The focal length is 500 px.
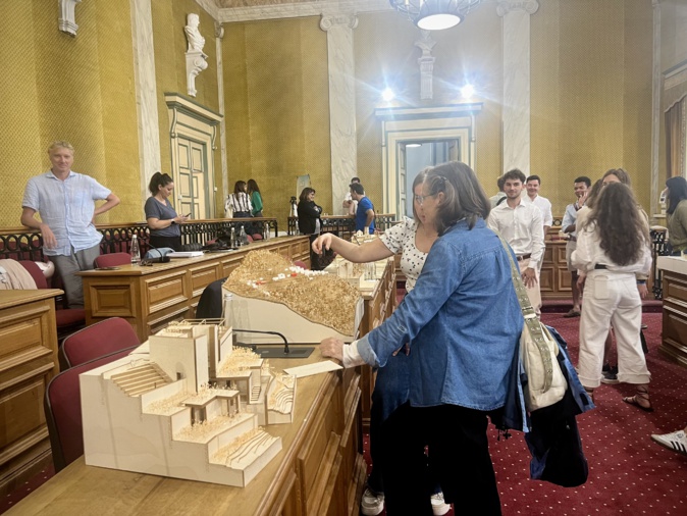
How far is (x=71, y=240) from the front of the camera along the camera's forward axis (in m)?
4.12

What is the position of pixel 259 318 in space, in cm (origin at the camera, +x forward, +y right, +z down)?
(183, -31, 22)

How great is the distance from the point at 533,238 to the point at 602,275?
1107mm

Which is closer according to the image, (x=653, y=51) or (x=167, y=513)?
(x=167, y=513)

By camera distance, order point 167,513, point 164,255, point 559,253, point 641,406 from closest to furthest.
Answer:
1. point 167,513
2. point 641,406
3. point 164,255
4. point 559,253

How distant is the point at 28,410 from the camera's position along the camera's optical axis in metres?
2.65

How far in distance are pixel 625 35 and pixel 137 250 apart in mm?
10843

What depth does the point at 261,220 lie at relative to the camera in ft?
32.6

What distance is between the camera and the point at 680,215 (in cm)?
448

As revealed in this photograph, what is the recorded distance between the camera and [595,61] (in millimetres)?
10562

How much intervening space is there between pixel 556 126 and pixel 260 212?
6.60 metres

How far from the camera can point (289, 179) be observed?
11.8 metres

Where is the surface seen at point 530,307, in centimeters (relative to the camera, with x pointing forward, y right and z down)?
(176, 65, 17)

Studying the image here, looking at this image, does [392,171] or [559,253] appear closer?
[559,253]

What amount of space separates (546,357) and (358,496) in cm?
113

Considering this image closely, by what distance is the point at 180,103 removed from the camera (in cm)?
924

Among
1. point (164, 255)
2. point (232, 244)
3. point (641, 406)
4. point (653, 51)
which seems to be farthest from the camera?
point (653, 51)

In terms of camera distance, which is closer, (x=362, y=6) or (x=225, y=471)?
(x=225, y=471)

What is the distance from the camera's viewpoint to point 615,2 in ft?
34.1

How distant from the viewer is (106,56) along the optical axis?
7.44 meters

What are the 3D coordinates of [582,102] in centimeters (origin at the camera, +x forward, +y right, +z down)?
(1066, 508, -330)

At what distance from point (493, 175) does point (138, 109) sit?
290 inches

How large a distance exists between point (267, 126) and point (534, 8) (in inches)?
249
